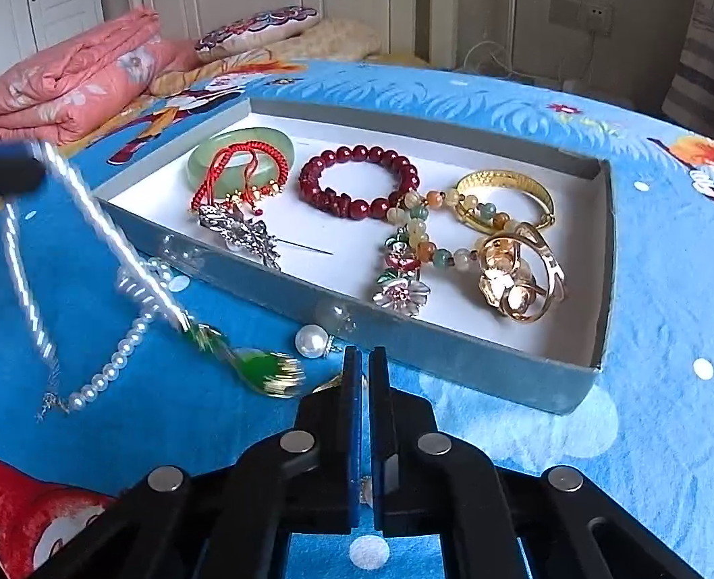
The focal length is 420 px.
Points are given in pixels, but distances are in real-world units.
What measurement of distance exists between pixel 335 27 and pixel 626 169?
3.366ft

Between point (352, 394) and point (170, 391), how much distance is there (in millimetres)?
100

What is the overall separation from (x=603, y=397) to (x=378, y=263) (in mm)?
123

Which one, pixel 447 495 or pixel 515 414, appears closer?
pixel 447 495

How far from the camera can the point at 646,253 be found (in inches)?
7.98

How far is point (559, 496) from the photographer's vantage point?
6.4 centimetres

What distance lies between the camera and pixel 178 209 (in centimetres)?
25.5

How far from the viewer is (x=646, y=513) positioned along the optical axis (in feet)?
0.347

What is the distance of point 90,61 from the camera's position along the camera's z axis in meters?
0.839

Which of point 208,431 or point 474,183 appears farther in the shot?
point 474,183

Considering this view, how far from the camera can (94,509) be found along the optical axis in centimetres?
12.0

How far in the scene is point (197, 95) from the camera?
45.1 cm

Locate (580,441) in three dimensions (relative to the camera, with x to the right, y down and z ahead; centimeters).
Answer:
(8.3, 5.8, 13.3)

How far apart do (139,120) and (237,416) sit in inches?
16.16

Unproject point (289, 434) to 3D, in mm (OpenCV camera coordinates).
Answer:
(-14, 31, 84)

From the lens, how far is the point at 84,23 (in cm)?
153.4

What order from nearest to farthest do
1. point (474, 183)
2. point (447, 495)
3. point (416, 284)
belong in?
point (447, 495) → point (416, 284) → point (474, 183)
